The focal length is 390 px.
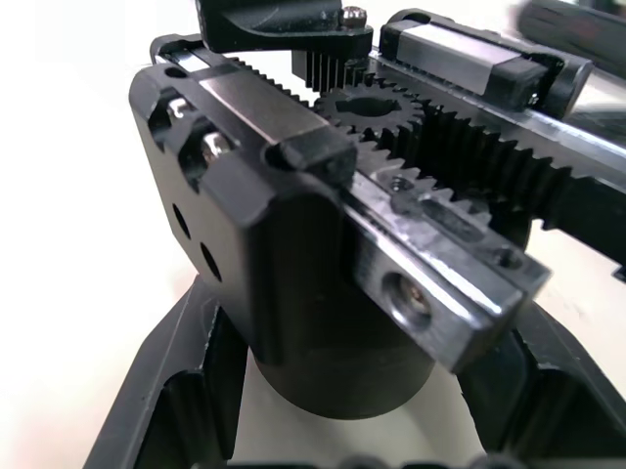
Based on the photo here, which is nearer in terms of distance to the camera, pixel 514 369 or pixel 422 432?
pixel 514 369

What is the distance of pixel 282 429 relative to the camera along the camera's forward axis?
87mm

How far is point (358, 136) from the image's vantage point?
5.8 cm

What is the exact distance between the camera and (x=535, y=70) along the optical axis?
0.061 m

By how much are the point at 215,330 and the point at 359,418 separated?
0.131 feet

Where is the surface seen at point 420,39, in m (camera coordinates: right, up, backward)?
(0.019, 0.035, -0.069)

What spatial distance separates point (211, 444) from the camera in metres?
0.066

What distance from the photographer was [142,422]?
0.179 ft

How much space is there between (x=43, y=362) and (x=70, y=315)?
0.042ft

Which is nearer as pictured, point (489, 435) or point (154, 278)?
point (489, 435)

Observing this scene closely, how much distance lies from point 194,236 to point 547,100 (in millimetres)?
62

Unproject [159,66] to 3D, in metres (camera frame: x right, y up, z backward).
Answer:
(-0.026, 0.029, -0.066)

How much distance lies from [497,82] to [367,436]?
0.075m

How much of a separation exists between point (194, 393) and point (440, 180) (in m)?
0.053

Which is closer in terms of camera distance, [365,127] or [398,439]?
[365,127]

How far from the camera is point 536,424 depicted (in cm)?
6.4

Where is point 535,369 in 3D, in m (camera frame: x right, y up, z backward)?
(0.036, -0.022, -0.061)

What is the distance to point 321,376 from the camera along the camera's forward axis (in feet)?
0.250

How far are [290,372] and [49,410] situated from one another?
5.3 centimetres

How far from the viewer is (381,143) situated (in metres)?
0.059

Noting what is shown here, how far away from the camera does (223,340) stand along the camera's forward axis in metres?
0.067
